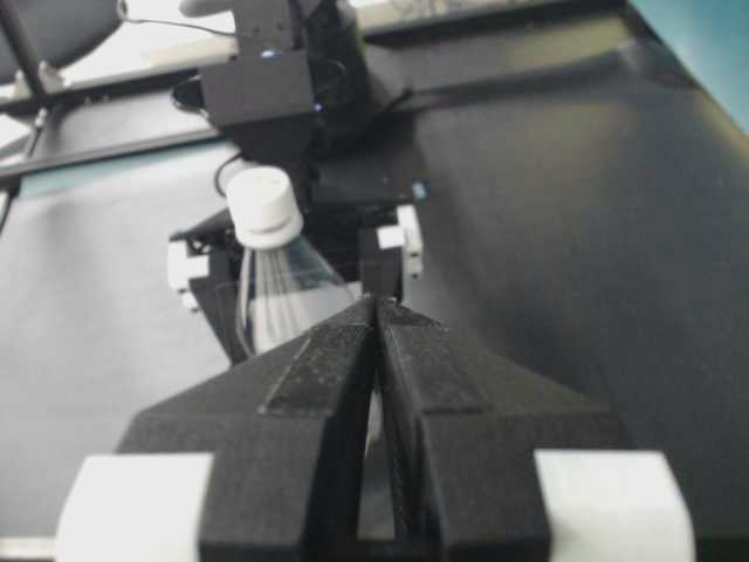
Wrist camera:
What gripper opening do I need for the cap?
3.2 centimetres

